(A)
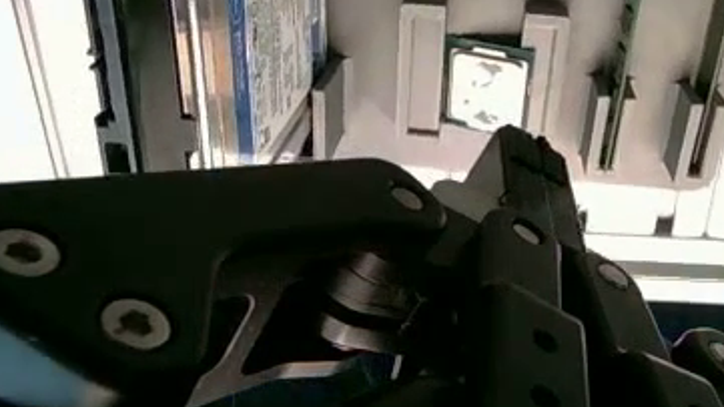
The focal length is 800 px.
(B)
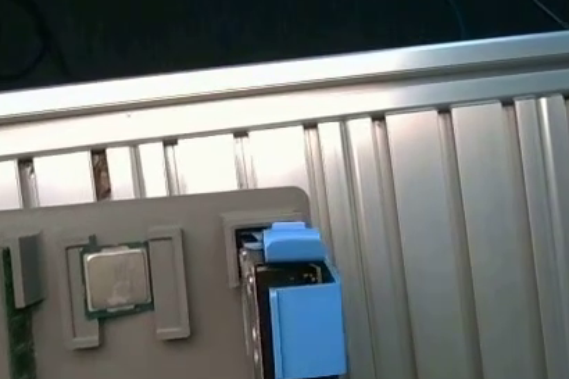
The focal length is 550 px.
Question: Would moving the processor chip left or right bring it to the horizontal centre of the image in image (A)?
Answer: Left.

